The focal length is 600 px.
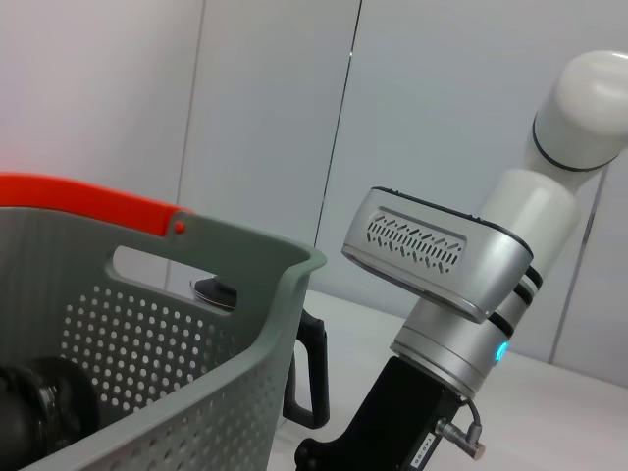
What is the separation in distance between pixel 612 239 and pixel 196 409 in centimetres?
73.0

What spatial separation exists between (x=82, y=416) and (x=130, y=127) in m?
0.267

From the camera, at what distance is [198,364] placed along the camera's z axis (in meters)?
0.419

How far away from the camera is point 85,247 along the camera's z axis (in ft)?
1.467

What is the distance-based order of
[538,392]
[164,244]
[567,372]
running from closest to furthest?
[164,244], [538,392], [567,372]

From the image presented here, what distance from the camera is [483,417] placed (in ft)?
2.110

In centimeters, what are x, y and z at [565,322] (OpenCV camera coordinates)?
(36.3, 11.7, 84.9)

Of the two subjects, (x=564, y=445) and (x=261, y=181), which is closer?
(x=564, y=445)

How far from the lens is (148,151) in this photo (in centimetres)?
58.0

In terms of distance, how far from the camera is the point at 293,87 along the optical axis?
0.825m

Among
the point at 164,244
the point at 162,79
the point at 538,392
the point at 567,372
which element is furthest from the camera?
the point at 567,372

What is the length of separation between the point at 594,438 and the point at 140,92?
58.6 cm

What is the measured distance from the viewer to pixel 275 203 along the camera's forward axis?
0.852m

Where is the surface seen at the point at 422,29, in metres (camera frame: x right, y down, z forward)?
(0.171, -0.314, 0.899)

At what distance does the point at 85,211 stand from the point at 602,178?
26.58 inches

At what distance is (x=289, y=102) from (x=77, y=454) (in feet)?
2.272

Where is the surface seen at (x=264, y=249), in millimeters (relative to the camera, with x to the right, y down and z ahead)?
(-28, 7, 388)

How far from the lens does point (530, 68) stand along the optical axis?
838 millimetres

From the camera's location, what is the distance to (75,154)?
0.499 m

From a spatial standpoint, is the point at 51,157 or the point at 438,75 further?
the point at 438,75

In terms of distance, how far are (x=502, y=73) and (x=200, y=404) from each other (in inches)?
29.53

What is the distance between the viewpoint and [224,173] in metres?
0.713

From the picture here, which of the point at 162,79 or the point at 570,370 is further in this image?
the point at 570,370
